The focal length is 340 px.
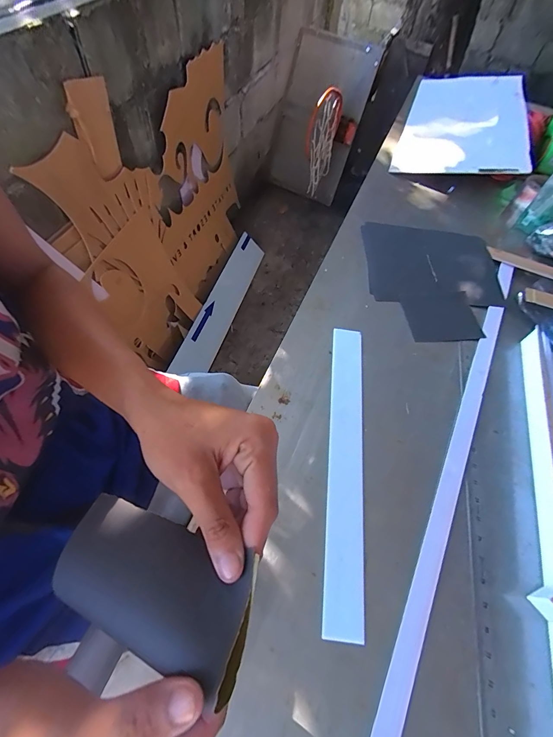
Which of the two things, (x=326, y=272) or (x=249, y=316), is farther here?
(x=249, y=316)

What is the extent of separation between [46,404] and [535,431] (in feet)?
2.27

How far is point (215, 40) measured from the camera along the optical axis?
4.391 ft

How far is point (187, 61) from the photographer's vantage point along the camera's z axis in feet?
3.90

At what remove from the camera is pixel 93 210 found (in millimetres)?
962

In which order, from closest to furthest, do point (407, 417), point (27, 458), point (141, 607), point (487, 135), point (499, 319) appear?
1. point (141, 607)
2. point (27, 458)
3. point (407, 417)
4. point (499, 319)
5. point (487, 135)

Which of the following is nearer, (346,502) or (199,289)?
(346,502)

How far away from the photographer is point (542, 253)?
799 millimetres

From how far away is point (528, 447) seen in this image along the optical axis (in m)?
0.56

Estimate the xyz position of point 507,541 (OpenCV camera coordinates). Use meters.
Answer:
(0.319, 0.239, 0.475)

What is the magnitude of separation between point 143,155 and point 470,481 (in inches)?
49.54

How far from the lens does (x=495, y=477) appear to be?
520 millimetres

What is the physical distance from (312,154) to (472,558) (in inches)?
80.61

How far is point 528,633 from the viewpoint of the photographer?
1.391ft

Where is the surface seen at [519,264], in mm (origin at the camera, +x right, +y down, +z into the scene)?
(542, -232, 766)

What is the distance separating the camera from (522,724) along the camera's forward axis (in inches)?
14.91

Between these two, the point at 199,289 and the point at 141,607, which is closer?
the point at 141,607

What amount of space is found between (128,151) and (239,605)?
4.052 ft

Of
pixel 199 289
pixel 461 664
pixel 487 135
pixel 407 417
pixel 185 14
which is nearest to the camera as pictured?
pixel 461 664

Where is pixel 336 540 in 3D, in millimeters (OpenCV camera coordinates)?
(80, 229, 458)

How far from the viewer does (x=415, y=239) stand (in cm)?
80.1

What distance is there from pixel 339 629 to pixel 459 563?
0.617 ft

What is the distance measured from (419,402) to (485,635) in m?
0.31
